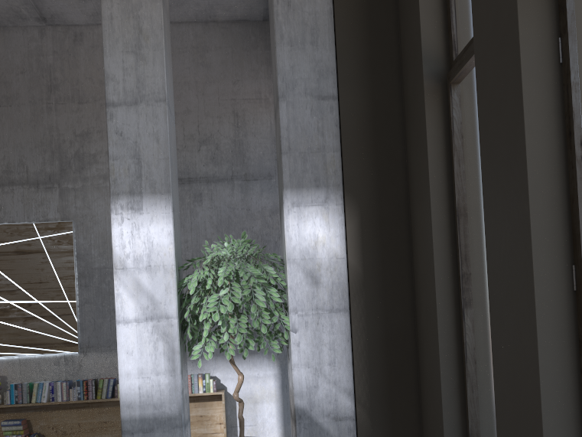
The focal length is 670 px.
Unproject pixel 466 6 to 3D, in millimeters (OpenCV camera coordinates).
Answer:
(1003, -1194, 4024)

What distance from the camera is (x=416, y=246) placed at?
4.44 meters

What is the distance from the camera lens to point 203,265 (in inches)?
176

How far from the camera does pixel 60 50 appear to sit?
8.11 metres

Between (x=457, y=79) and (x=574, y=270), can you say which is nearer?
(x=574, y=270)

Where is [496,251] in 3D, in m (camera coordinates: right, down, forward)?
(0.93, 0.15, 3.05)

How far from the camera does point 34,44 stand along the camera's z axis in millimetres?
8102

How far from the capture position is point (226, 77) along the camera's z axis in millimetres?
8202

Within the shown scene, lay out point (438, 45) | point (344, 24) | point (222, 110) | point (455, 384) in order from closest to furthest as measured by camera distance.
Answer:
point (455, 384), point (438, 45), point (344, 24), point (222, 110)

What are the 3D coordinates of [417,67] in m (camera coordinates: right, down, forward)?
(0.79, -0.92, 4.33)

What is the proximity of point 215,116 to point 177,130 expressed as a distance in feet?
1.57

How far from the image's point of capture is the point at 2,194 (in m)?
7.81

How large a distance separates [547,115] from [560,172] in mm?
233

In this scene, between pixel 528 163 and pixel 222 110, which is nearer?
pixel 528 163

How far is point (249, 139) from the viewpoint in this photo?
8.11m

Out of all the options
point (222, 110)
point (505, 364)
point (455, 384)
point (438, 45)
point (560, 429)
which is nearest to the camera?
point (560, 429)

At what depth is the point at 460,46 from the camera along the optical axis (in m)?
4.15

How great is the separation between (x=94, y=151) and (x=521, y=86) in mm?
6091

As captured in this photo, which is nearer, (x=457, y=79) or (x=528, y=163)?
(x=528, y=163)

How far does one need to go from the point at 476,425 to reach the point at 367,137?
202 centimetres

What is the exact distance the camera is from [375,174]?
4619 millimetres

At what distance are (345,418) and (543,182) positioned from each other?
2.29m

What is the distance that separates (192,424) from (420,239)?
437cm
